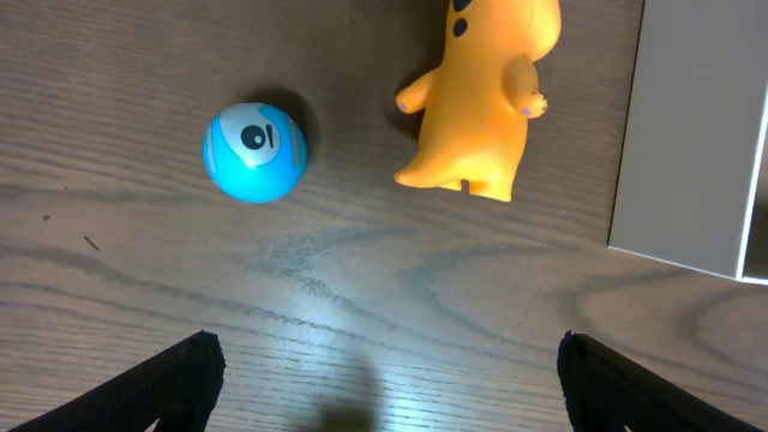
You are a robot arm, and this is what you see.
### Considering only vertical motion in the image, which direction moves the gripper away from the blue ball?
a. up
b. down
b

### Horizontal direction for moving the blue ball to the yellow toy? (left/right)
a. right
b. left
a

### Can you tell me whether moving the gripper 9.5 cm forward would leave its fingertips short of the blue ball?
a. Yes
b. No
a

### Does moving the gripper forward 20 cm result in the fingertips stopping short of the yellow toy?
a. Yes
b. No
b

